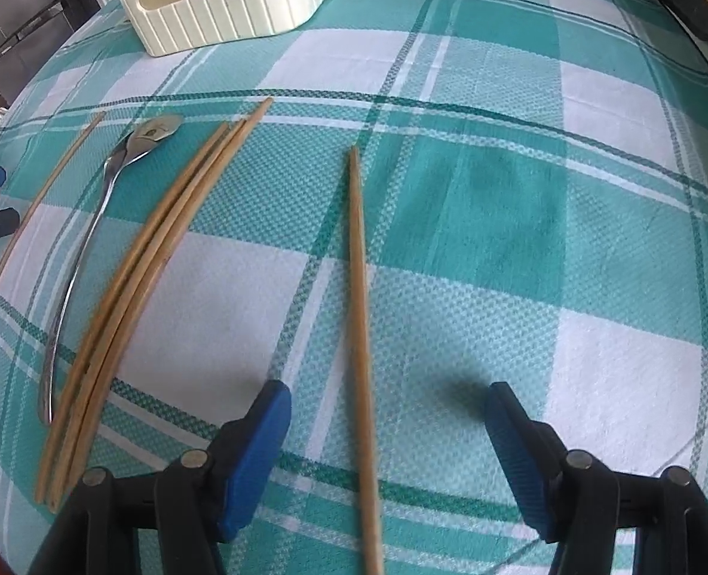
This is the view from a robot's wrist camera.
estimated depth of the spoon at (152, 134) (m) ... 0.188
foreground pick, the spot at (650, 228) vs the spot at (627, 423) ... spot at (627, 423)
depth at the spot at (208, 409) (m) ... 0.129
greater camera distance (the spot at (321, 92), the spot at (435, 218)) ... spot at (321, 92)
